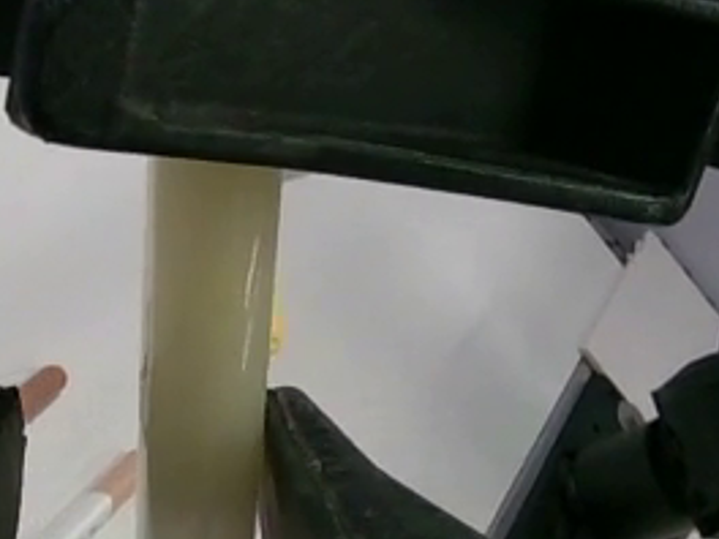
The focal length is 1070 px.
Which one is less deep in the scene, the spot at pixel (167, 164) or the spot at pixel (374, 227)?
The spot at pixel (167, 164)
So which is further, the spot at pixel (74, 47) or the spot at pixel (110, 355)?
The spot at pixel (110, 355)
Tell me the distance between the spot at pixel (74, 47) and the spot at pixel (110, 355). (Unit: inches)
15.0 inches
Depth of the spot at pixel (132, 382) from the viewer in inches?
17.8 inches
